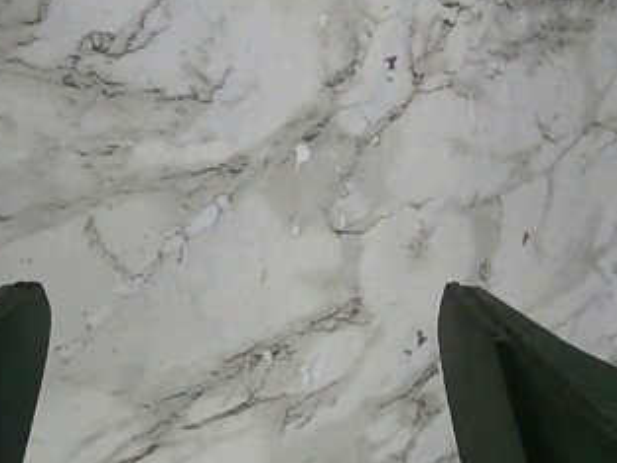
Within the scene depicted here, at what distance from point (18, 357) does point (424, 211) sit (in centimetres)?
21.2

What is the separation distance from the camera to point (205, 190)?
0.762ft

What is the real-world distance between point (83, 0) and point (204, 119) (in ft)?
0.168

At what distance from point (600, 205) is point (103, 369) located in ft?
0.996

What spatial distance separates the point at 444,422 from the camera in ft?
1.317

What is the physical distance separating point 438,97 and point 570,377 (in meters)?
0.210

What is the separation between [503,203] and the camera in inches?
14.05

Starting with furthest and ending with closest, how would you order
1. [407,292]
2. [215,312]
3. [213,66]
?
[407,292]
[215,312]
[213,66]

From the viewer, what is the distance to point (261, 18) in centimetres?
22.2

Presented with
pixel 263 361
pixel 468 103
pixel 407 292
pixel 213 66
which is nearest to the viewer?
pixel 213 66

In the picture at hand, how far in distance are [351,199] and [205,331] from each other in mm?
71

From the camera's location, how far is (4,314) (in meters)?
0.123

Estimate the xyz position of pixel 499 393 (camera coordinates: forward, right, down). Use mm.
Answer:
(113, 27, 23)

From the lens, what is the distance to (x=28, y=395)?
0.136 m

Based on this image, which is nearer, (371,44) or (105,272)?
(105,272)

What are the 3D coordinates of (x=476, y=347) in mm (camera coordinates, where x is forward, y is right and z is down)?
(127, 27, 19)

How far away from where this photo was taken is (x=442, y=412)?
0.395 m

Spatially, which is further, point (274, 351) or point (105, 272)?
point (274, 351)

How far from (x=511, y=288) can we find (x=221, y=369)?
18.4 centimetres

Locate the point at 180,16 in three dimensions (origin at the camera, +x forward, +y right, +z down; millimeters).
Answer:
(203, -34, -57)

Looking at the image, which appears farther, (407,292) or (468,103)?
(407,292)

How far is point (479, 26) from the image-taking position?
294mm

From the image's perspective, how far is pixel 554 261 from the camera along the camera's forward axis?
1.371ft
